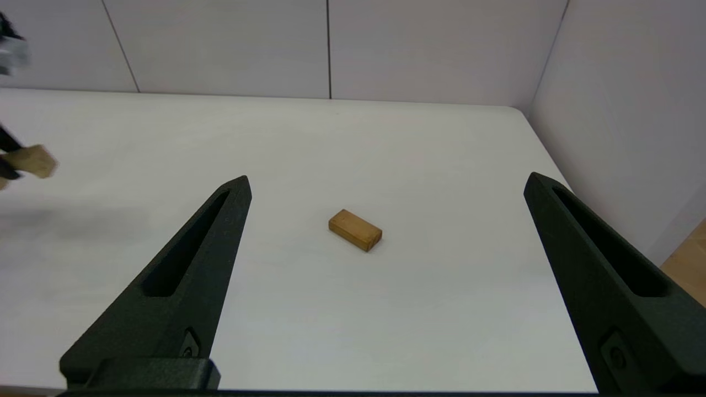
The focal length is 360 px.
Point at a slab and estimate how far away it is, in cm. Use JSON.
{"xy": [354, 230], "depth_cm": 42.3}
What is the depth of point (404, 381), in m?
0.303
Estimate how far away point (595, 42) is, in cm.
50.6
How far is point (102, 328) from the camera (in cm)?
6.8
